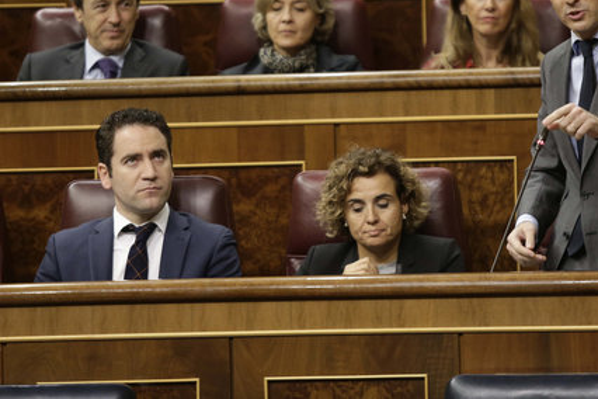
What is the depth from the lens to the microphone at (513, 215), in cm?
1364.5
